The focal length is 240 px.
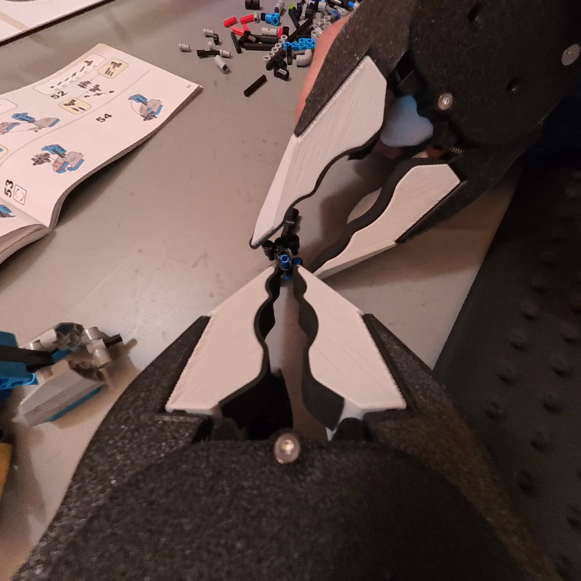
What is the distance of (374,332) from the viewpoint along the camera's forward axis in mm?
87

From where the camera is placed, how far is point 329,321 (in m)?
0.092

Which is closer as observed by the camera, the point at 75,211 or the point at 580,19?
the point at 580,19

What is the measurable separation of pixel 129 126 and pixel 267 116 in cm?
11.9

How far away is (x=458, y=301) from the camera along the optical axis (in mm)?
170

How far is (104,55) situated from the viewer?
0.243m

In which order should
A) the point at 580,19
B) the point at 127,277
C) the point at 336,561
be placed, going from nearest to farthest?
the point at 336,561
the point at 580,19
the point at 127,277

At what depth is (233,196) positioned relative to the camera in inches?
7.64

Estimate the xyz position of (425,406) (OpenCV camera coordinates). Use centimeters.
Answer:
(3.5, 3.0, 6.4)

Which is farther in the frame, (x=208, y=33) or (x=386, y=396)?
(x=208, y=33)

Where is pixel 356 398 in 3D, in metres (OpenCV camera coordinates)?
(0.018, 0.029, 0.066)

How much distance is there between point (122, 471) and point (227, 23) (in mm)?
393

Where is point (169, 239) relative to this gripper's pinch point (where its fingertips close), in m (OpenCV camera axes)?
(-0.090, -0.023, 0.027)

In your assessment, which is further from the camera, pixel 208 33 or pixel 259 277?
pixel 208 33

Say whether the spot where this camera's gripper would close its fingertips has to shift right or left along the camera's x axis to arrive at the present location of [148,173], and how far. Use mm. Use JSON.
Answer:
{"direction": "left", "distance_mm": 116}

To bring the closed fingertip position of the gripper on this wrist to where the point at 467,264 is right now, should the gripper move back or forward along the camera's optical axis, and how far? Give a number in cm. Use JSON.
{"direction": "forward", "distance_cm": 2.7}

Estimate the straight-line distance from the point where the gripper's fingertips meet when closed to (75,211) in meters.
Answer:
0.173

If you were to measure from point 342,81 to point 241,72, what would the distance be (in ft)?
0.667

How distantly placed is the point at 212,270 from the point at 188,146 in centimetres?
12.2

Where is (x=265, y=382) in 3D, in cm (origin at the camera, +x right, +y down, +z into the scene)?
(-0.7, 2.7, 7.2)

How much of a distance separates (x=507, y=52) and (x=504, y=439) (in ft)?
0.563

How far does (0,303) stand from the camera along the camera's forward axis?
0.525ft

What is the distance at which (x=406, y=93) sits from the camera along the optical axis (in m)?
0.105

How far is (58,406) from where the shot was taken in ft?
0.420

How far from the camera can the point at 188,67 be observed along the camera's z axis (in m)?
0.244

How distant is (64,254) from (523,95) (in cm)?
27.1

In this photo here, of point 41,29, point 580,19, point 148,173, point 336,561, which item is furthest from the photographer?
point 41,29
